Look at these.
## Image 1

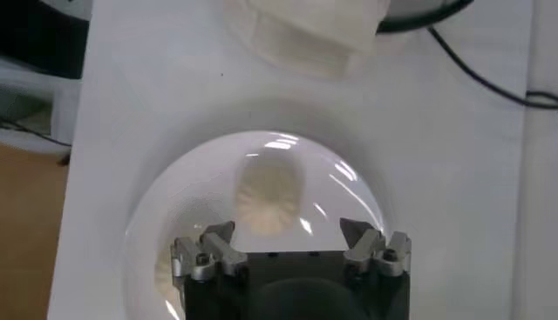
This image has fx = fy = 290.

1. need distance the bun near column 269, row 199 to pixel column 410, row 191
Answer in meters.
0.191 m.
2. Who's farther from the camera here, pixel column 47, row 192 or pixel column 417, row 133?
Pixel column 47, row 192.
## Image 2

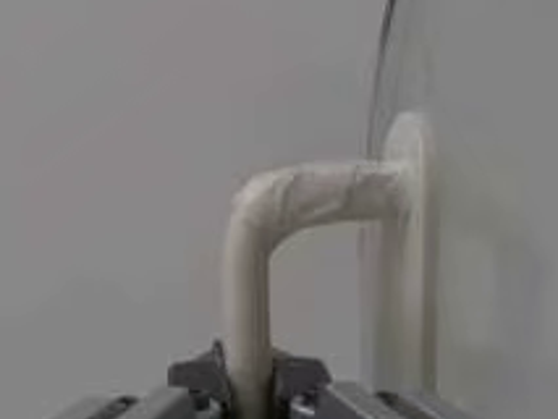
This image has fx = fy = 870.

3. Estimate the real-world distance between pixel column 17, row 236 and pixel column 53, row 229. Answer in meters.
0.024 m.
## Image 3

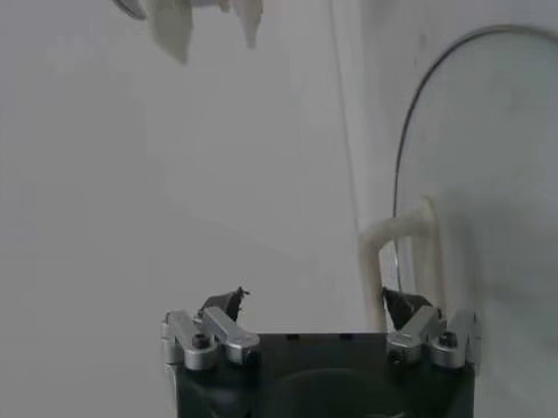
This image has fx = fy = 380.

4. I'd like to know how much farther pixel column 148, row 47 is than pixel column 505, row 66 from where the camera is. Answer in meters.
0.385 m.
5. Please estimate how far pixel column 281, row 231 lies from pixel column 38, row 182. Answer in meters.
0.365 m.
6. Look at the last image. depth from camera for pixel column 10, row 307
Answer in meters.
0.552 m.
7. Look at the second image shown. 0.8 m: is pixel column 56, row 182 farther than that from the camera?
No.
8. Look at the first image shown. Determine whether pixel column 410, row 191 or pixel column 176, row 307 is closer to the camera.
Pixel column 176, row 307.
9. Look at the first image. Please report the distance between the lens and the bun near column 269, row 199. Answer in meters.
0.354 m.
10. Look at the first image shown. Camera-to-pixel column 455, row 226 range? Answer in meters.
0.392 m.
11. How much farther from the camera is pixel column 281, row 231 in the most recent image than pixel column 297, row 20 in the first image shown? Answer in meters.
0.404 m.
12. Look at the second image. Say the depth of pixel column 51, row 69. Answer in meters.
0.536 m.
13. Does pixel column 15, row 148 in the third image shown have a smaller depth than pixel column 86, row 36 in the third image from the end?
Yes.
